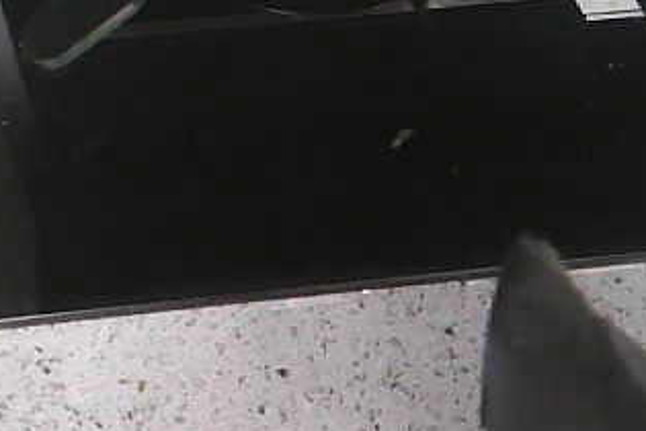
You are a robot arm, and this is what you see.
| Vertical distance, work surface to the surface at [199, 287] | 0.0 centimetres |
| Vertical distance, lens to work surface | 26.5 centimetres |
